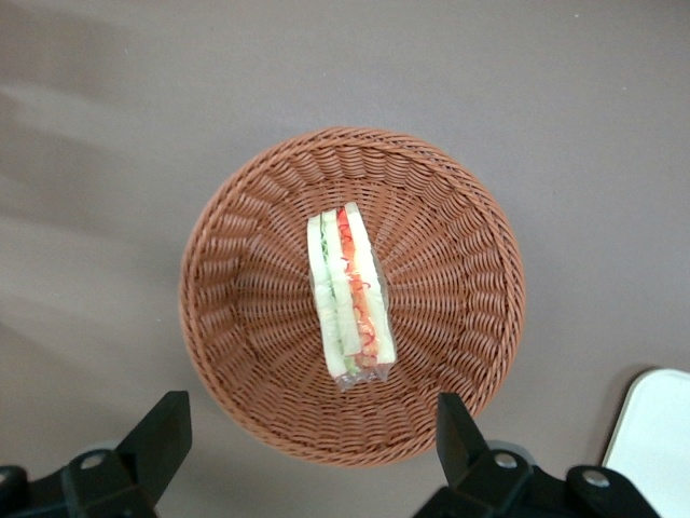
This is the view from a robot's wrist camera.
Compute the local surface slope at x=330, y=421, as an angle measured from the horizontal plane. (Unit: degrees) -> 56
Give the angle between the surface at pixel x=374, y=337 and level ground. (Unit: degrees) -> 28
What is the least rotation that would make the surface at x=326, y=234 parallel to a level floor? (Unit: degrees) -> 46
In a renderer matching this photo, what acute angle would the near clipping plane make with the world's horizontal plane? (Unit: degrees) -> 6
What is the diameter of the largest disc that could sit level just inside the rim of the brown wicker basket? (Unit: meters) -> 0.27
